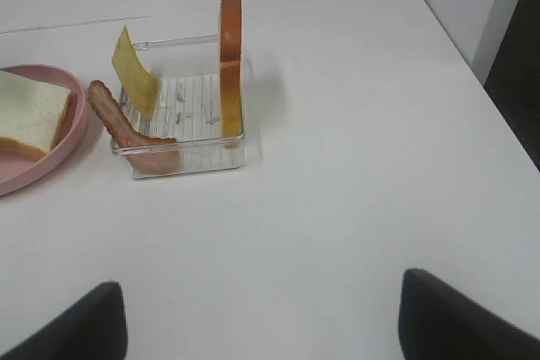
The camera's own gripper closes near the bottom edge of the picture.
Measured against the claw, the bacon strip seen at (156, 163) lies left.
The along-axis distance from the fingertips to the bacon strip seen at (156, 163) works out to 0.342 metres.
